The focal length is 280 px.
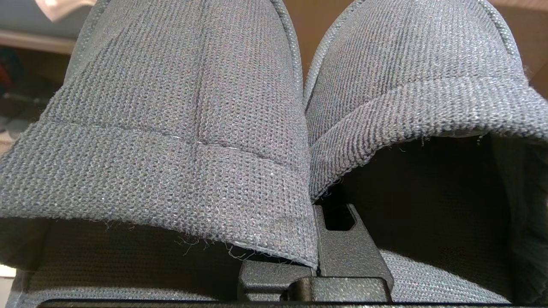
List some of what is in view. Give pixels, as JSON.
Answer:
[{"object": "slippers", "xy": [171, 128]}]

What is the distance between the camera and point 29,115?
0.85 meters
